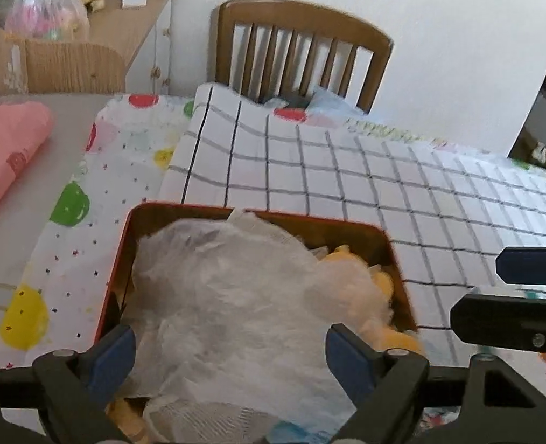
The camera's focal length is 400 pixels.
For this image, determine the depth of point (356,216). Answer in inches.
Approximately 15.5 in.

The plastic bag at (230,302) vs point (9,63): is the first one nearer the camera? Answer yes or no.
Yes.

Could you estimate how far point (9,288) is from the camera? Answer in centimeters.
Approximately 26.1 cm.

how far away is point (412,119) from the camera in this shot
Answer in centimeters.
Approximately 129.6 cm.

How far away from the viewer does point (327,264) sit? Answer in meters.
Approximately 0.228 m.

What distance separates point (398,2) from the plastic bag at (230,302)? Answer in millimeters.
Approximately 1132 mm.

